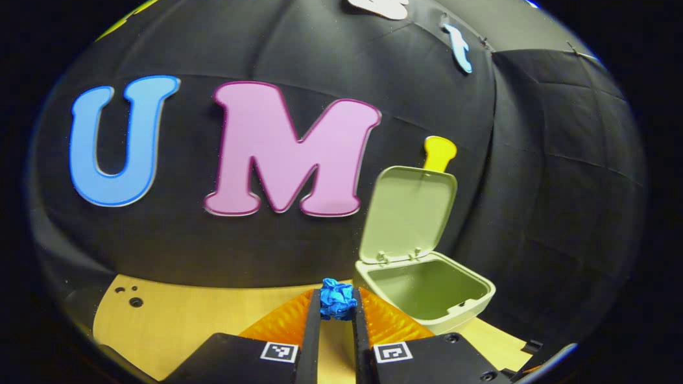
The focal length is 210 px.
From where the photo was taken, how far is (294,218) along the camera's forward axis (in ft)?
1.493

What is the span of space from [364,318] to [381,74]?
540mm

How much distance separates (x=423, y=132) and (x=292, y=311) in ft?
1.890

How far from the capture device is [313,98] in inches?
15.51

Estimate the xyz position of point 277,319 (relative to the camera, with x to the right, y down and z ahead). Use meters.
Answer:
(-0.030, 0.069, 0.079)

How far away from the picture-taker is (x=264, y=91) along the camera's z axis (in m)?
0.349

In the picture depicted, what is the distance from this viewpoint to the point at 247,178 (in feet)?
1.273

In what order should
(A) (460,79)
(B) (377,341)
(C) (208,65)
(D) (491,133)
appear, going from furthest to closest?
(D) (491,133), (A) (460,79), (C) (208,65), (B) (377,341)

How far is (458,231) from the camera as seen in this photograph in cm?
76.3

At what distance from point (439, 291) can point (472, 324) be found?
1.025 feet

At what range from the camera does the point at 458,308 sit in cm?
21.9

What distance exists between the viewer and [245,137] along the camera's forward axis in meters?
0.362

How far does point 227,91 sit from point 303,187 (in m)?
0.285

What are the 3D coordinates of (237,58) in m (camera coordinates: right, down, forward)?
(-0.209, -0.316, 0.303)

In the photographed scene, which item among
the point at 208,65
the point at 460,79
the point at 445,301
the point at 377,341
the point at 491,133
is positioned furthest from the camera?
the point at 491,133

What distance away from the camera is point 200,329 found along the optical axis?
1.023ft

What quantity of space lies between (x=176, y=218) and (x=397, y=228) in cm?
46.5

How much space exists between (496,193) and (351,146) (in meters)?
0.650

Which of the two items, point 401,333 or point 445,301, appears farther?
point 445,301

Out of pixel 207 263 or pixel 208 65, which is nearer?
pixel 208 65

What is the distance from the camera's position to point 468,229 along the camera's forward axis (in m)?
0.769

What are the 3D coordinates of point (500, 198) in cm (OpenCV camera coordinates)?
(63.3, 2.0, 64.9)
